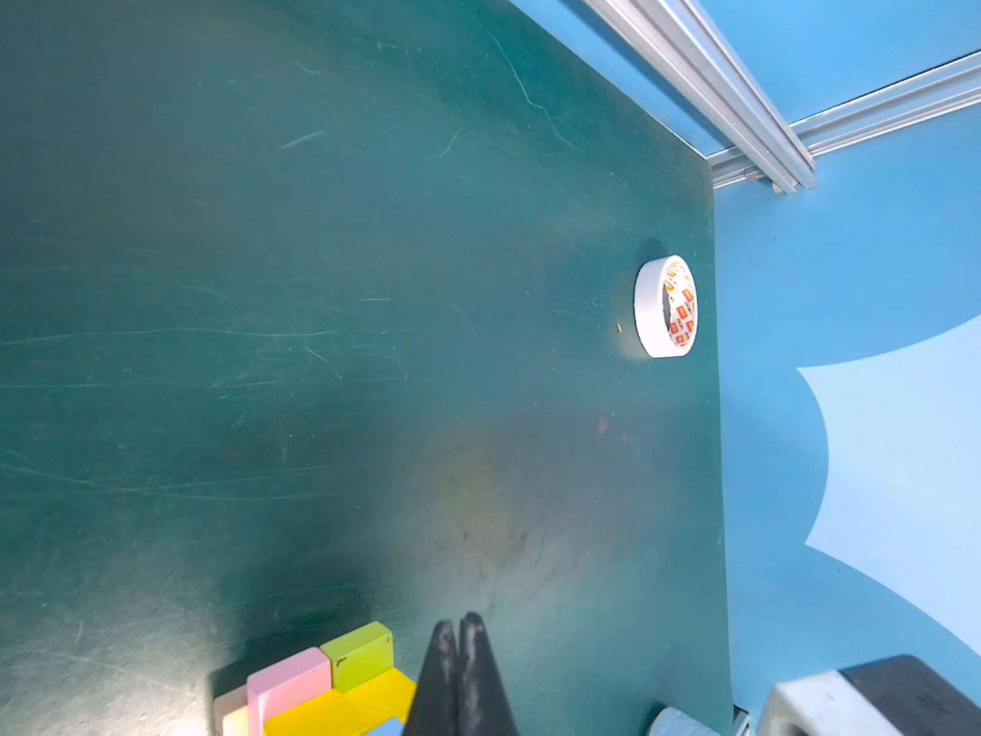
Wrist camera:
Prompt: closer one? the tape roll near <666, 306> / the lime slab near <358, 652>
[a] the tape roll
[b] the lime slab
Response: b

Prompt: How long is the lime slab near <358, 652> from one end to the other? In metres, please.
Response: 0.028 metres

